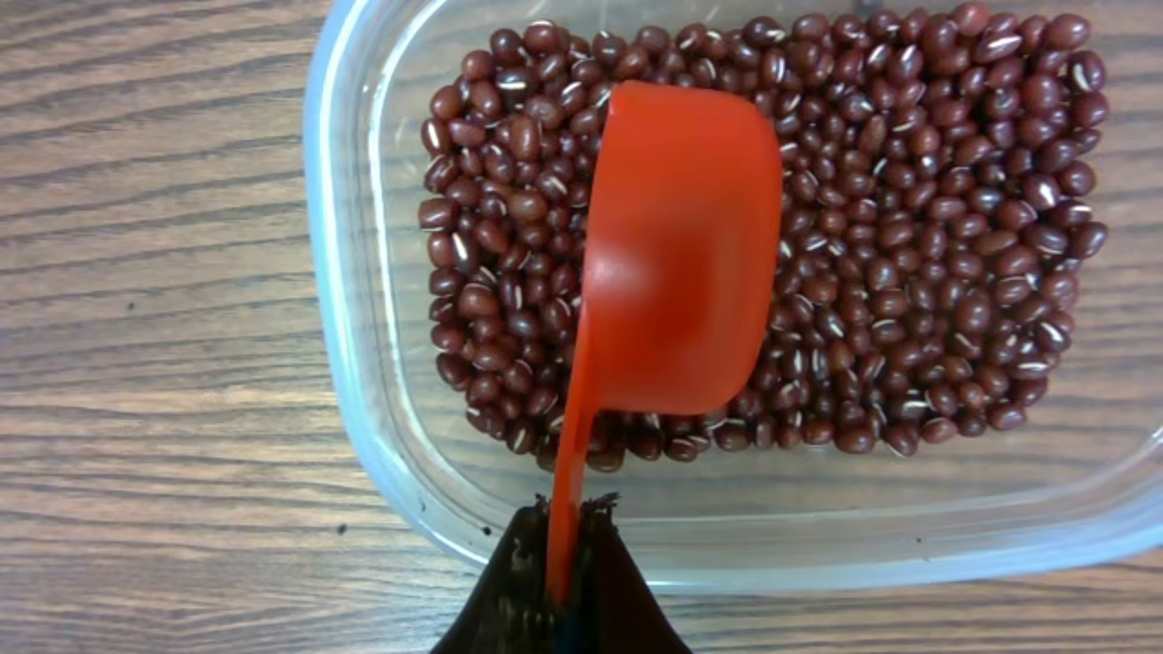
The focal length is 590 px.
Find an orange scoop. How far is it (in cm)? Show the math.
Position in the image: (687, 184)
Edges: (576, 339), (753, 363)
Size in pixels = sqrt((753 - 576)^2 + (363 - 339)^2) = 179 px
Physical size: about 3.0 cm
Depth = focal length * physical size / size in pixels = 590 * 3.0 / 179 = 9.9 cm
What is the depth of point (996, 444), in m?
0.172
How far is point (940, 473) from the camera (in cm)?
17.4
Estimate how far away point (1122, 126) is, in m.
0.157
